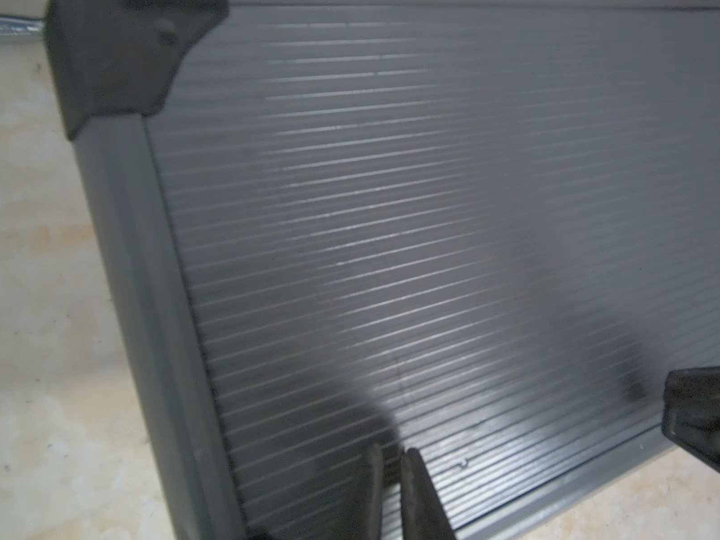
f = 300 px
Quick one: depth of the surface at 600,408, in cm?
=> It's 11.0cm away.
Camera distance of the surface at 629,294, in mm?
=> I'd estimate 120mm.
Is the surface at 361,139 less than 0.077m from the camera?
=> No
